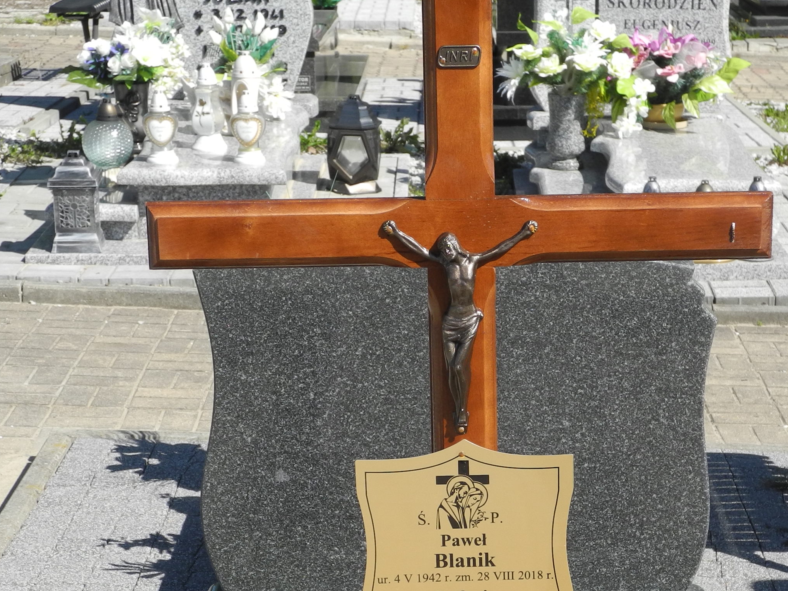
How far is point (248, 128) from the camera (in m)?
7.821
